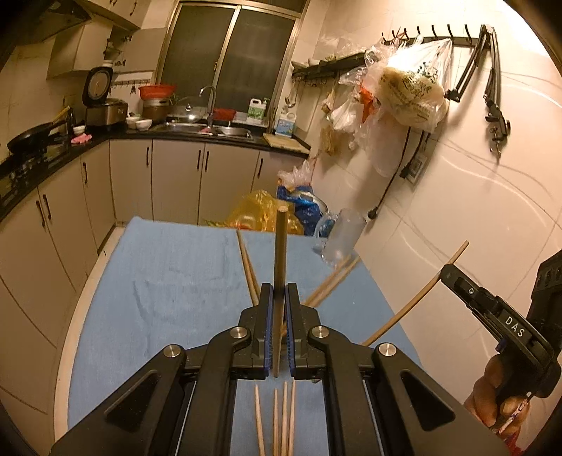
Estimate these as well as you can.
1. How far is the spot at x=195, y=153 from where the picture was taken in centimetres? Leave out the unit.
125.8
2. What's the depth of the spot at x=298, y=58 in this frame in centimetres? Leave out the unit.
138.2
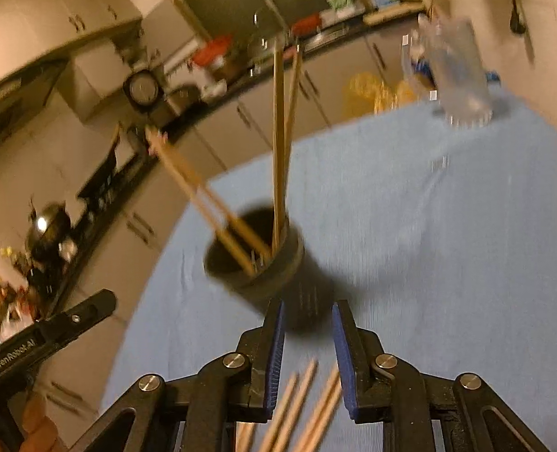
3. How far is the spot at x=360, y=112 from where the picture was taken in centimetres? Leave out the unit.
67.4
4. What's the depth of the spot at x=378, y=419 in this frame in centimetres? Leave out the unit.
6.2
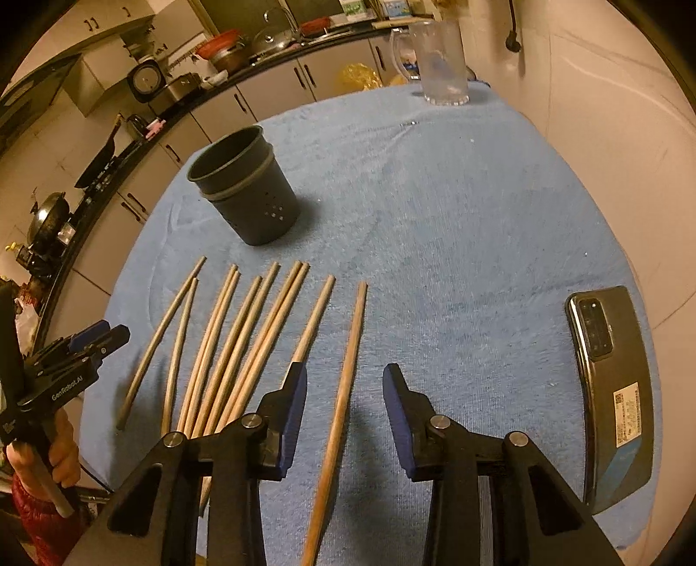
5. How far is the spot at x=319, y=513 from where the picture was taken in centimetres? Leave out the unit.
12.4
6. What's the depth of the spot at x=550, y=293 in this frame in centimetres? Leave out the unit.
15.4
